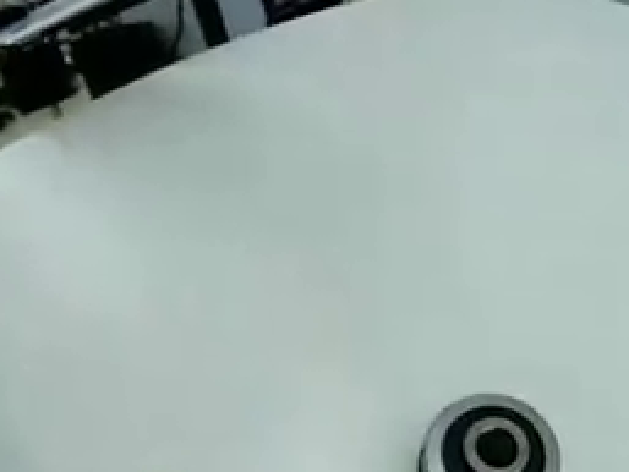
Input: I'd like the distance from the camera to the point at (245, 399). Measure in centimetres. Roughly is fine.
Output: 17 cm.
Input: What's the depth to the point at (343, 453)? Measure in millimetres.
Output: 153 mm.
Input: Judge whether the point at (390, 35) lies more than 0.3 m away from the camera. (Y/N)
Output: Y.
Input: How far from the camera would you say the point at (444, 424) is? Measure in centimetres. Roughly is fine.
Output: 14 cm.
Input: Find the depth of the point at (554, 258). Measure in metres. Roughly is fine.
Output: 0.22 m.
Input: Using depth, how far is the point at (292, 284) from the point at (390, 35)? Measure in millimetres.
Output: 435 mm.
